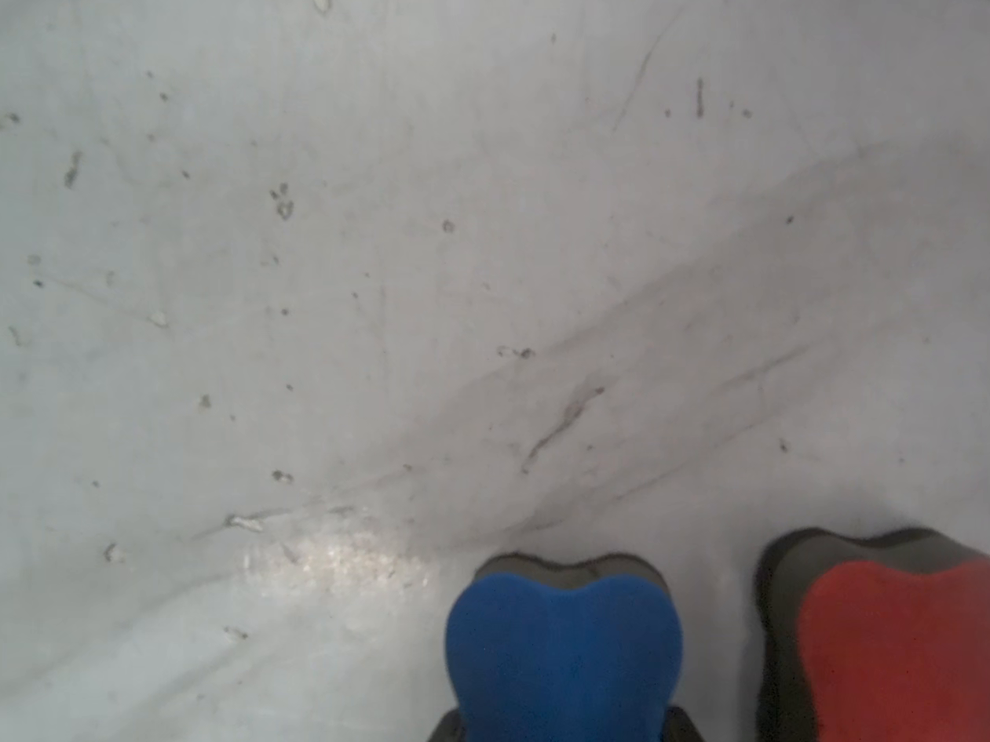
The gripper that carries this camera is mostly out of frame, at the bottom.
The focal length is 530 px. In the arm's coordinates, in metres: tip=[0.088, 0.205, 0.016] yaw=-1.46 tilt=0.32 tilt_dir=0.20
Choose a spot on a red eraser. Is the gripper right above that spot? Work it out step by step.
Red eraser: pixel (908, 698)
Going straight down, the gripper lands at: (567, 737)
Error right in the image: about 0.050 m
Error up in the image: about 0.017 m
Image right, in the arm's axes = (cos(yaw), sin(yaw)) = (cos(-1.46), sin(-1.46)) = (0.111, -0.994)
Image up, in the arm's axes = (-sin(yaw), cos(yaw)) = (0.994, 0.111)
Move = error right * image right + error up * image up = 0.050 * (0.111, -0.994) + 0.017 * (0.994, 0.111) = (0.022, -0.048) m
Goal = tip + move = (0.088, 0.205) + (0.022, -0.048) = (0.110, 0.157) m
Length of the move = sqrt(0.022^2 + (-0.048)^2) = 0.053 m
Lined up (within 0.02 m)? 0.053 >= 0.02, so no
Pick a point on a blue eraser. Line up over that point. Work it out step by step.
Blue eraser: pixel (564, 649)
Going straight down, the gripper lands at: (567, 737)
Error right in the image: about 0.000 m
Error up in the image: about 0.023 m
Image right, in the arm's axes = (cos(yaw), sin(yaw)) = (cos(-1.46), sin(-1.46)) = (0.111, -0.994)
Image up, in the arm's axes = (-sin(yaw), cos(yaw)) = (0.994, 0.111)
Move = error right * image right + error up * image up = 0.000 * (0.111, -0.994) + 0.023 * (0.994, 0.111) = (0.023, 0.003) m
Goal = tip + move = (0.088, 0.205) + (0.023, 0.003) = (0.111, 0.208) m
Length of the move = sqrt(0.023^2 + 0.003^2) = 0.023 m
Already lined up (within 0.02 m)? 0.023 >= 0.02, so no
